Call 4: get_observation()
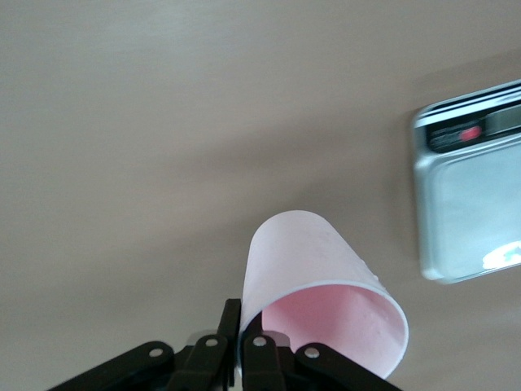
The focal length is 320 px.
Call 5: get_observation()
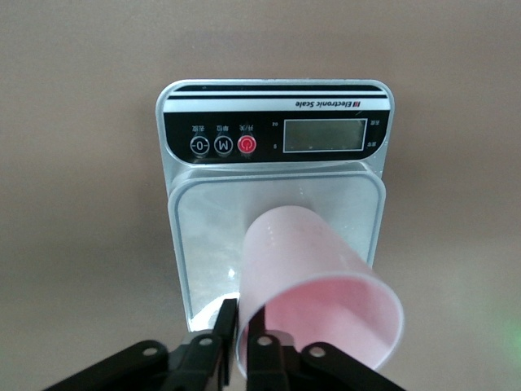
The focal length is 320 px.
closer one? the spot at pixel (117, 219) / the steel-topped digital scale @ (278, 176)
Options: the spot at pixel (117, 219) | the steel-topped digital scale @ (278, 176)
the steel-topped digital scale @ (278, 176)
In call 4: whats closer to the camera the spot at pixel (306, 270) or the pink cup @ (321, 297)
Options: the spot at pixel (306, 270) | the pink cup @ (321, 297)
the spot at pixel (306, 270)
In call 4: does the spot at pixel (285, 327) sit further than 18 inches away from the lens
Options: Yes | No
No
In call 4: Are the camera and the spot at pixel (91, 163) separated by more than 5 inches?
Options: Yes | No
Yes
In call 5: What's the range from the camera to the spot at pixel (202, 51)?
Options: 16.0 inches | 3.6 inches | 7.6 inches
7.6 inches
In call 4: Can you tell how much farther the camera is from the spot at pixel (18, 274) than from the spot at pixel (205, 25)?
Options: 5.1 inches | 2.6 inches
2.6 inches
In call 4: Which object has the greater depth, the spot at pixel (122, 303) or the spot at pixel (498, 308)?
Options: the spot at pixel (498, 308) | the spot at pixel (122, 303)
the spot at pixel (498, 308)
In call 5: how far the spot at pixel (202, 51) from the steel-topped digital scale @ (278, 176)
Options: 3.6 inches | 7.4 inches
3.6 inches
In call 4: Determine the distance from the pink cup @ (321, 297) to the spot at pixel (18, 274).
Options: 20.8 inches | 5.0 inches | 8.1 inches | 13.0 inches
13.0 inches
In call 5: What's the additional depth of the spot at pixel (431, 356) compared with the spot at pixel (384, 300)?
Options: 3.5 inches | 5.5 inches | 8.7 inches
8.7 inches
